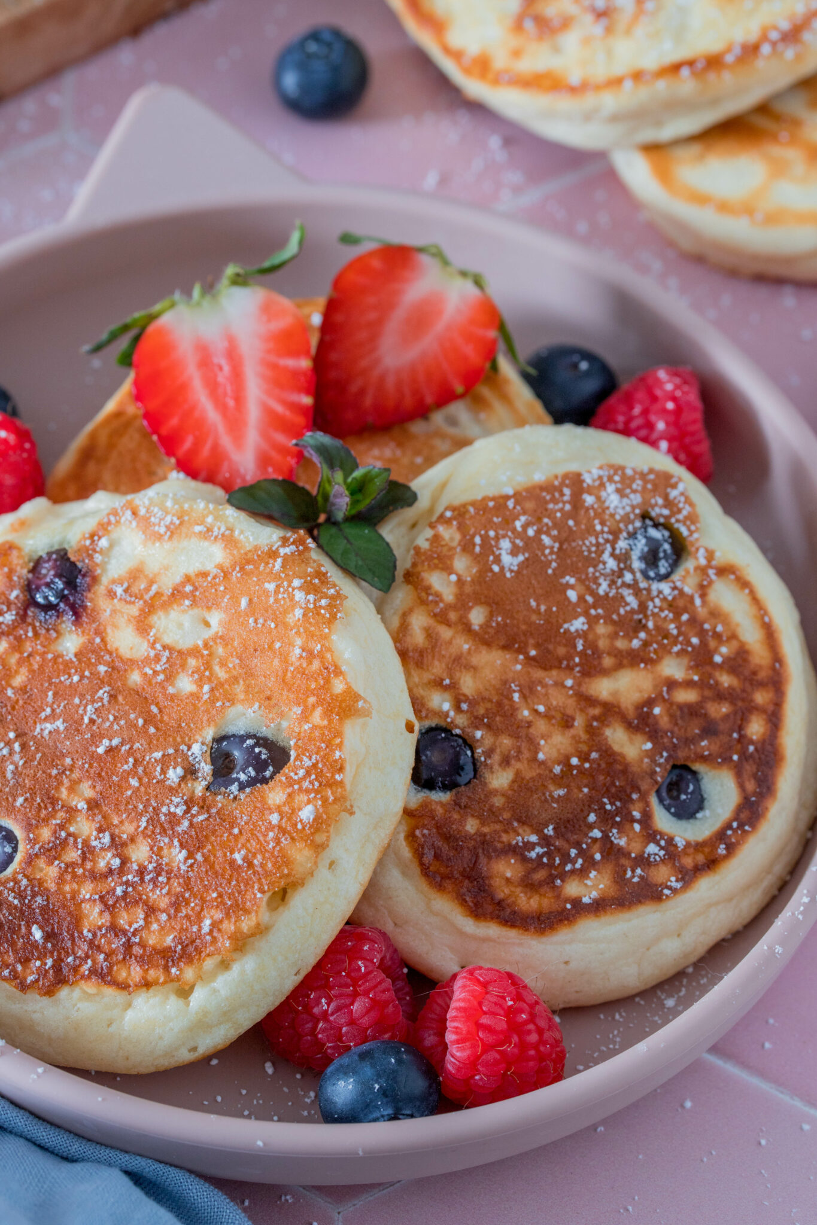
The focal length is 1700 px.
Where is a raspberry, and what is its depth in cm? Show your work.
Pixel: (343, 1001)
Opposite edges: (277, 1054), (398, 956)
Size in pixels = sqrt((398 - 277)^2 + (1054 - 956)^2) = 156 px
Real size: about 2.0 cm
Depth = focal length * real size / size in pixels = 1700 * 2.0 / 156 = 21.8 cm
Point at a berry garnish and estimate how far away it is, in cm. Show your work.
Pixel: (223, 375)
Opposite edges: (228, 265), (230, 488)
Size in pixels = sqrt((230 - 228)^2 + (488 - 265)^2) = 223 px
Real size: about 3.2 cm
Depth = focal length * real size / size in pixels = 1700 * 3.2 / 223 = 24.4 cm
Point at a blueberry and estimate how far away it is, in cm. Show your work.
Pixel: (379, 1085)
Opposite edges: (318, 1093), (439, 1077)
Size in pixels = sqrt((439 - 318)^2 + (1093 - 1077)^2) = 122 px
Real size: about 1.5 cm
Depth = focal length * real size / size in pixels = 1700 * 1.5 / 122 = 20.9 cm
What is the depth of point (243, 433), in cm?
24.5
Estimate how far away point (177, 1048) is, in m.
0.212
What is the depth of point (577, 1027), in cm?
22.9
